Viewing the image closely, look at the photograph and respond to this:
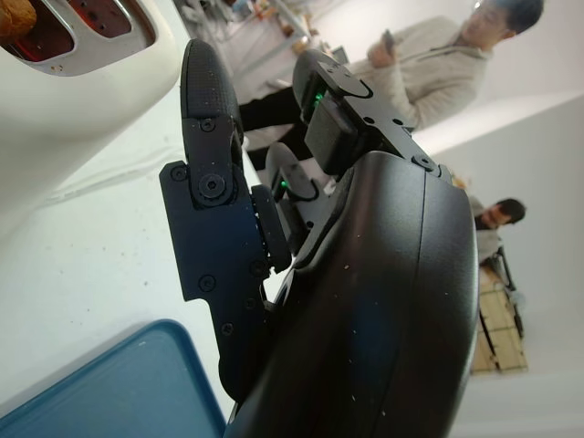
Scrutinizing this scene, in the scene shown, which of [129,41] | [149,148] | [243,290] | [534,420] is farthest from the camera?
[534,420]

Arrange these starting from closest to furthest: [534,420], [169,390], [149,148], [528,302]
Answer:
[169,390], [149,148], [534,420], [528,302]

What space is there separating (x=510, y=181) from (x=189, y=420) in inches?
132.26

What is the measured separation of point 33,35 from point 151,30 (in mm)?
59

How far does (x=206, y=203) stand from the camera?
7.2cm

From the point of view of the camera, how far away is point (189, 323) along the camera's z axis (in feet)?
0.980

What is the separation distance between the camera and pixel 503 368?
8.542 feet

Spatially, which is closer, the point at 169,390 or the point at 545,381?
the point at 169,390

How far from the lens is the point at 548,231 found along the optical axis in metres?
2.558

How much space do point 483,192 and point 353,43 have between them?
1.969 metres

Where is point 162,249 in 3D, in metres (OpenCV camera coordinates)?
(-0.130, 0.038, 0.298)

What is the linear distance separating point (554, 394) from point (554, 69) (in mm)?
2978

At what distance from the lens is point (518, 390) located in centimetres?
249.9

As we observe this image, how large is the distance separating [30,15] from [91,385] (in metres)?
0.233

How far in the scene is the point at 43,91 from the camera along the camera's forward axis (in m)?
0.072

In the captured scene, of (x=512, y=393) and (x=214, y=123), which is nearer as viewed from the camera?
(x=214, y=123)

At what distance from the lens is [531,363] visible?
100.21 inches

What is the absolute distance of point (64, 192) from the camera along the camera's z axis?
0.230 metres

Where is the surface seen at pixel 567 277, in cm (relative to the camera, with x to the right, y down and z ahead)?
(271.0, 60.4, 252.8)

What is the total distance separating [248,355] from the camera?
0.069 m

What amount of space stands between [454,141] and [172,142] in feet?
10.430

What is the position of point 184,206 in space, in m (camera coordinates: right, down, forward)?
(-0.026, -0.002, 0.073)

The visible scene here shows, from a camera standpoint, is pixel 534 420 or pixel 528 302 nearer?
pixel 534 420
